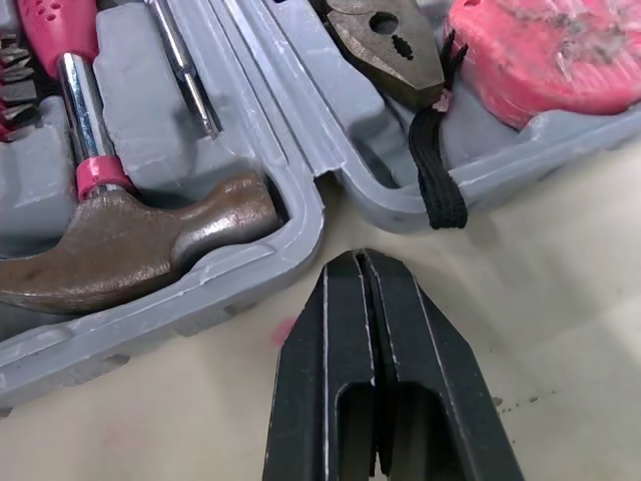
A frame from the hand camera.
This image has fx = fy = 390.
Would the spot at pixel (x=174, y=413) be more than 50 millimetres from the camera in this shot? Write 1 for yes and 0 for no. 1
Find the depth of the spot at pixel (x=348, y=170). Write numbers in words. ninety-one millimetres
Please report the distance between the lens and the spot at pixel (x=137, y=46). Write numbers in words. one hundred twelve millimetres
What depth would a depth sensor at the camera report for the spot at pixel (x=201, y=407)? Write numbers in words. eighty-six millimetres
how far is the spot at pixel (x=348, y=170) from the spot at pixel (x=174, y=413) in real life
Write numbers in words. sixty-seven millimetres
